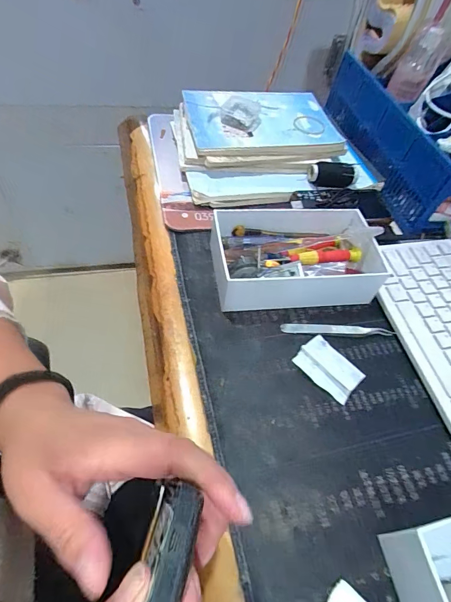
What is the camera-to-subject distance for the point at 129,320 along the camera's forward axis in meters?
1.75

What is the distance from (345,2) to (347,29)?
0.06 metres

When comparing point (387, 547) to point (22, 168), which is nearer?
point (387, 547)

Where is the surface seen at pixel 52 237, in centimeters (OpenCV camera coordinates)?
(-53.0, -19.3, 112.3)

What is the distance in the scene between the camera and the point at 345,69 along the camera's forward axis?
0.57 m

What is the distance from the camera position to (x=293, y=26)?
33.45 inches

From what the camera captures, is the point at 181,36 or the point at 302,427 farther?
the point at 181,36

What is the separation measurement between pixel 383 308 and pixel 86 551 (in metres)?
0.35

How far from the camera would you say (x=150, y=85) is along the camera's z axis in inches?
33.73

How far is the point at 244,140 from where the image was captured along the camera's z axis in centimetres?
46.9

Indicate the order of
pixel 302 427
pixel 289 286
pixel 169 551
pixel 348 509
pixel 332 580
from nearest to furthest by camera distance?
pixel 169 551 < pixel 332 580 < pixel 348 509 < pixel 302 427 < pixel 289 286

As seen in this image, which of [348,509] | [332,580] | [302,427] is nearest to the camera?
[332,580]

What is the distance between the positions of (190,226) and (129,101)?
24.60 inches

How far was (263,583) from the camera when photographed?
0.25 metres

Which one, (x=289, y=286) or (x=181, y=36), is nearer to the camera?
(x=289, y=286)

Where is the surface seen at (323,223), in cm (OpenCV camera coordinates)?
(11.2, -8.8, 41.8)

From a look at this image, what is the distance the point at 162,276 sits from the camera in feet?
1.30

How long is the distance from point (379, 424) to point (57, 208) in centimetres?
104.2

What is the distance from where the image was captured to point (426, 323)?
38.2 centimetres

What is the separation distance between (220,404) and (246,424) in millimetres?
28

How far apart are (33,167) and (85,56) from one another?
0.32m

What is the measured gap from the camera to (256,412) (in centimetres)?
31.4

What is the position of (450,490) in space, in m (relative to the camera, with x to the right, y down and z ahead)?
(0.184, 0.155, 0.296)
